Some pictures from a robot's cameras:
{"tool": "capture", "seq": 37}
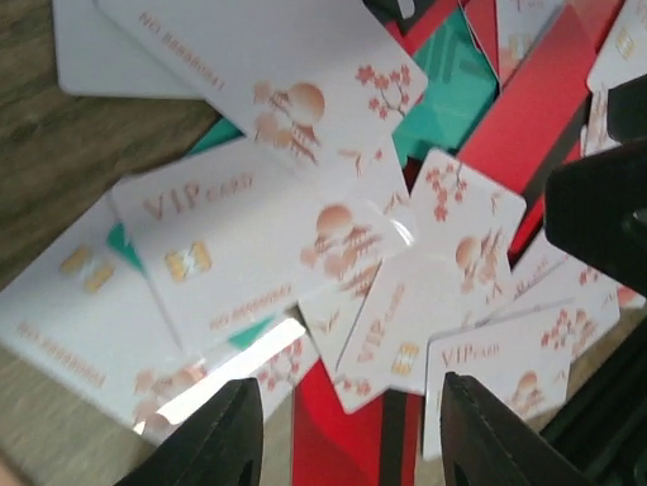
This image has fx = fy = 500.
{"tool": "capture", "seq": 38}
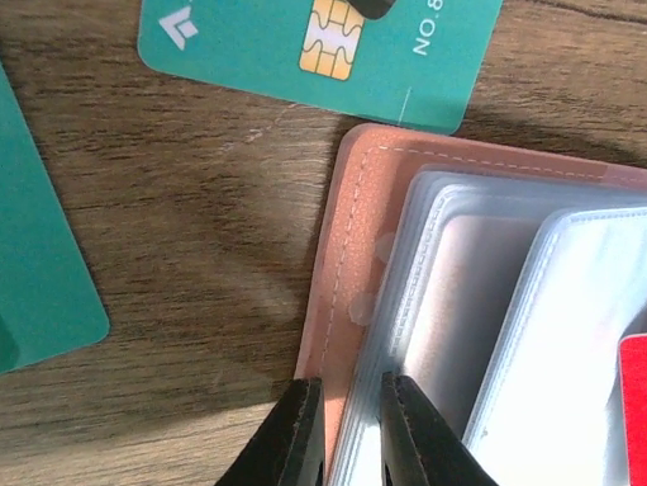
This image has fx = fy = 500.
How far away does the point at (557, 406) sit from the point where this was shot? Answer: about 11.1cm
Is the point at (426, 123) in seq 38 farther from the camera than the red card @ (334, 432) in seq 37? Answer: no
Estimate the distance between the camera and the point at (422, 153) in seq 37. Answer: about 17.2cm
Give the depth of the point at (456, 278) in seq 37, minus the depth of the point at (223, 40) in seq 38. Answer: 11.9cm
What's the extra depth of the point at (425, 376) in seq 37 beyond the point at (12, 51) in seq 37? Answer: about 7.0cm
